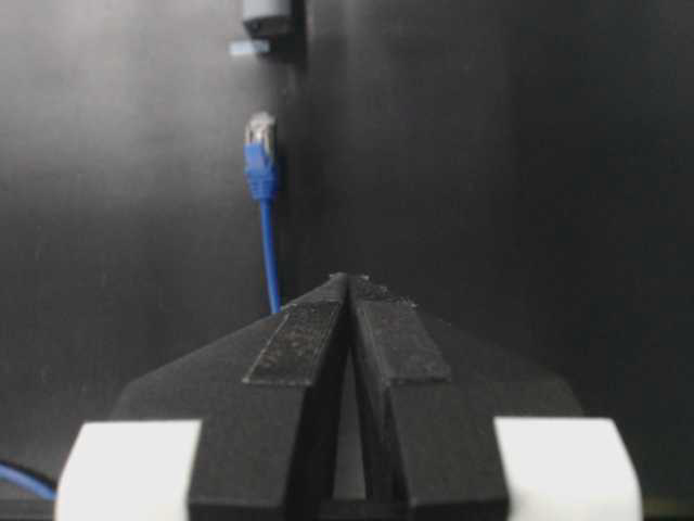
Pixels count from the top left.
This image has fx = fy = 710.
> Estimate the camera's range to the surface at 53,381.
12.1 inches from the camera.
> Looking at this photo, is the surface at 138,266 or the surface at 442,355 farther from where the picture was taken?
The surface at 138,266, it's more distant.
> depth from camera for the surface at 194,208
Close to 12.3 inches.
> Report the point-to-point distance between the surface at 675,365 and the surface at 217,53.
About 9.5 inches, straight-line.
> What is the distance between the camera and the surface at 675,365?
That's 11.6 inches.
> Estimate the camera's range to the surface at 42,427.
Maybe 12.0 inches.
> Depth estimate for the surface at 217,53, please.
Maybe 12.6 inches.
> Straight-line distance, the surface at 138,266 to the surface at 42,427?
The distance is about 3.2 inches.
